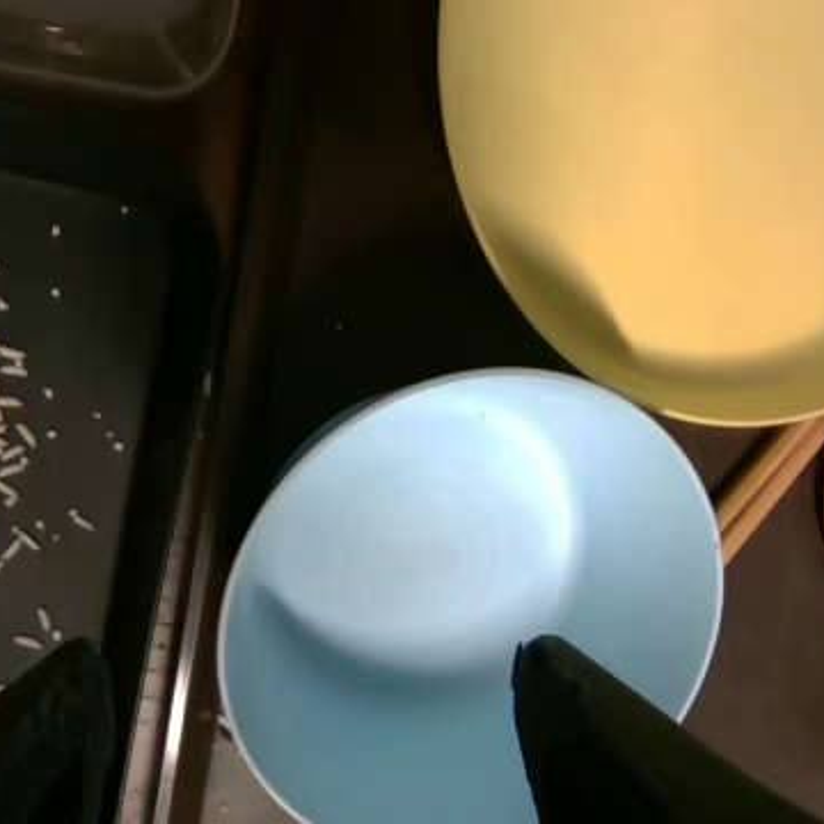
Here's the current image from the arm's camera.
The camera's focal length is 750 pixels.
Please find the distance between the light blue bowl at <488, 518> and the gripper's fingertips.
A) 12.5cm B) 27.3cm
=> A) 12.5cm
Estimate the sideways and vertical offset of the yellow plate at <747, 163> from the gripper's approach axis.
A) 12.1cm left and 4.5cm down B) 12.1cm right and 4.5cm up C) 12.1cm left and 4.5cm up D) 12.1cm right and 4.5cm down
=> B) 12.1cm right and 4.5cm up
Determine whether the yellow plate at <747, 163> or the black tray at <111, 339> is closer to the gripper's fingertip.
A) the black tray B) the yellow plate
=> A) the black tray
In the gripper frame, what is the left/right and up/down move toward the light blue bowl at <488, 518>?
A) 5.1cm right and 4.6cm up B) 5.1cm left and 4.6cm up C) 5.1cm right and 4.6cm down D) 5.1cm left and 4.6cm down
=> C) 5.1cm right and 4.6cm down
